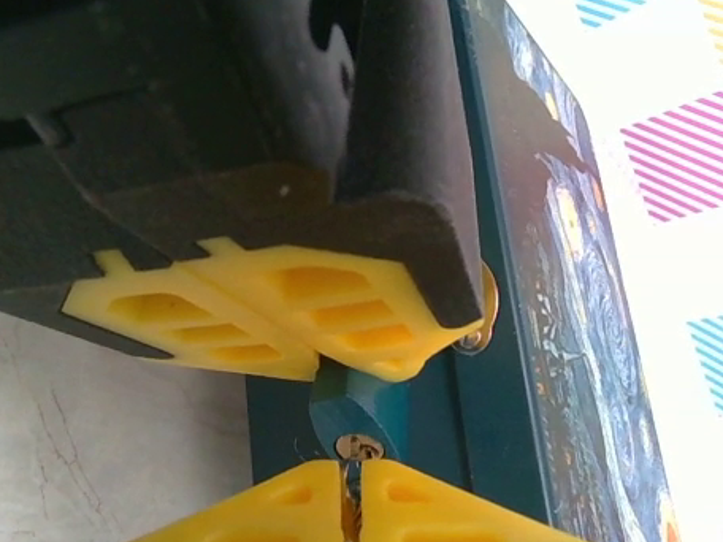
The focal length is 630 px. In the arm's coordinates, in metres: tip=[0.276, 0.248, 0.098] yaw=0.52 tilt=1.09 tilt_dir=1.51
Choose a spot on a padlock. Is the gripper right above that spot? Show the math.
Padlock: at (359, 446)
Where the gripper would land: (89, 502)
Offset right in the picture ≈ 0.007 m
Offset up in the picture ≈ 0.008 m
Picture right, in the arm's axes = (cos(yaw), sin(yaw)) = (cos(0.52), sin(0.52)) = (0.868, 0.497)
Picture up, in the arm's axes = (-sin(yaw), cos(yaw)) = (-0.497, 0.868)
Move = offset right * picture right + offset up * picture up = 0.007 * (0.868, 0.497) + 0.008 * (-0.497, 0.868) = (0.002, 0.010) m
Target = tip + move = (0.276, 0.248) + (0.002, 0.010) = (0.278, 0.258) m
Length of the move = sqrt(0.002^2 + 0.010^2) = 0.010 m
Lined up (within 0.02 m)? 0.010 < 0.02, so yes
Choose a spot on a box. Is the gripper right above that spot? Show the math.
Box: at (579, 290)
Where the gripper would land: (89, 502)
Offset right in the picture ≈ 0.089 m
Offset up in the picture ≈ 0.053 m
Picture right, in the arm's axes = (cos(yaw), sin(yaw)) = (cos(0.52), sin(0.52)) = (0.868, 0.497)
Picture up, in the arm's axes = (-sin(yaw), cos(yaw)) = (-0.497, 0.868)
Move = offset right * picture right + offset up * picture up = 0.089 * (0.868, 0.497) + 0.053 * (-0.497, 0.868) = (0.051, 0.090) m
Target = tip + move = (0.276, 0.248) + (0.051, 0.090) = (0.327, 0.338) m
Length of the move = sqrt(0.051^2 + 0.090^2) = 0.103 m
Lined up (within 0.02 m)? 0.103 >= 0.02, so no
